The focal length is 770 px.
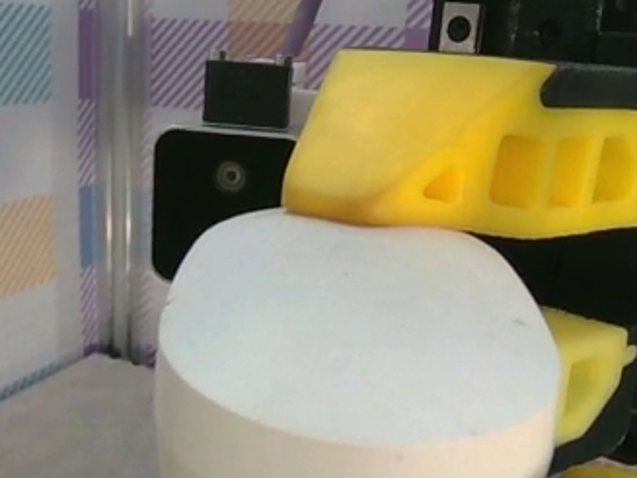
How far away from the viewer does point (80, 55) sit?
741 millimetres

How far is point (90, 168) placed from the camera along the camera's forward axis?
0.78 m

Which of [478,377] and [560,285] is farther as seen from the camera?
[560,285]

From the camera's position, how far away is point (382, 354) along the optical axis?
0.07 metres

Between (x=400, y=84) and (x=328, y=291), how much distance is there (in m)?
0.04

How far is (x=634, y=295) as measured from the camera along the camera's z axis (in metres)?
0.15

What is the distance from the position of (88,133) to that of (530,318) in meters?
0.75

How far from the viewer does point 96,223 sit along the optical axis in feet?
2.63

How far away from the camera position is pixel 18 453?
1.913ft

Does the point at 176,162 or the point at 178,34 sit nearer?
the point at 176,162

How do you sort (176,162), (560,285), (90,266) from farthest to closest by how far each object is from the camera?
(90,266)
(176,162)
(560,285)

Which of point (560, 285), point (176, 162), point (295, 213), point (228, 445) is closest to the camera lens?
point (228, 445)

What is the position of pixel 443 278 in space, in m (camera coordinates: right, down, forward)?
(0.014, 0.004, 0.085)

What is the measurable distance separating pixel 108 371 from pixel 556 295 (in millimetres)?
644

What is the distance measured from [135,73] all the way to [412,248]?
726mm

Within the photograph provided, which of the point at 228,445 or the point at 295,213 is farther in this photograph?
the point at 295,213

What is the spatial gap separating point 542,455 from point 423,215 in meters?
0.03

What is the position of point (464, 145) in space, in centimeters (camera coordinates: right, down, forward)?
(1.9, -1.2, 10.0)

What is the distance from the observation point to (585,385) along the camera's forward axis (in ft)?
0.43

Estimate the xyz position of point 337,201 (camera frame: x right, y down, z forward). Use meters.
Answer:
(0.002, -0.005, 0.098)

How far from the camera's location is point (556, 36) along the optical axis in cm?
15.6

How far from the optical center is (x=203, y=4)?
0.74 m
